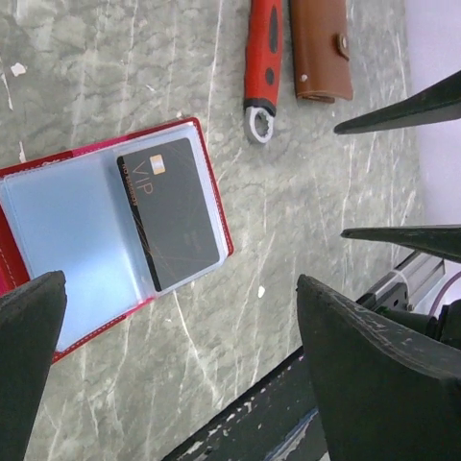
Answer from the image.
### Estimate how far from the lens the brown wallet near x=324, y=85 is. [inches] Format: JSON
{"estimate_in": 15.3}

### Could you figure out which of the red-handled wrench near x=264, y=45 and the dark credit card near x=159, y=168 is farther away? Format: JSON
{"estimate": "red-handled wrench"}

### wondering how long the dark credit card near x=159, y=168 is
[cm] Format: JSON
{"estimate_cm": 8.5}

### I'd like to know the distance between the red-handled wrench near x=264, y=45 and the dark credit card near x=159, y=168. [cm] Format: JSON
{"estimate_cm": 15.8}

